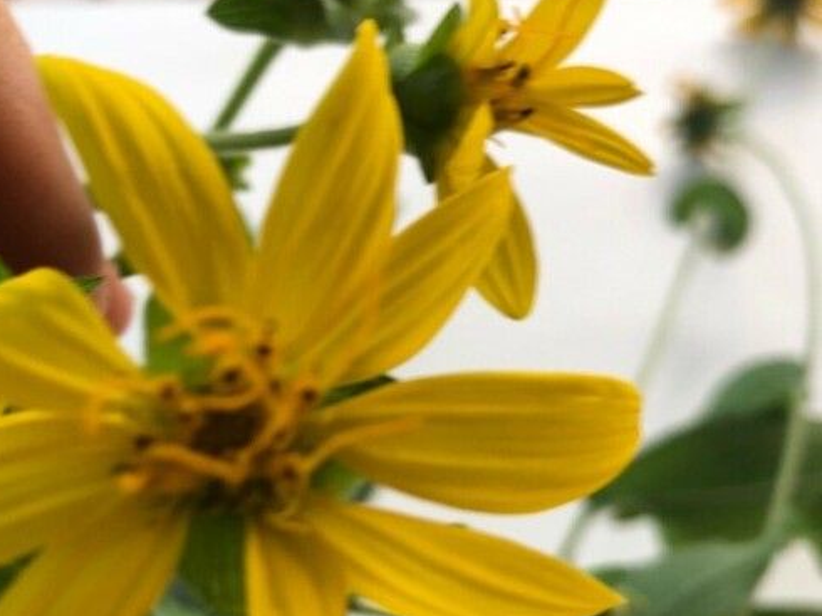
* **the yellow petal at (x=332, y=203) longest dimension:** 0.8 inches
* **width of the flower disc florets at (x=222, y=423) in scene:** 0.5 inches
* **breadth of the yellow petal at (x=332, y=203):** 0.3 inches
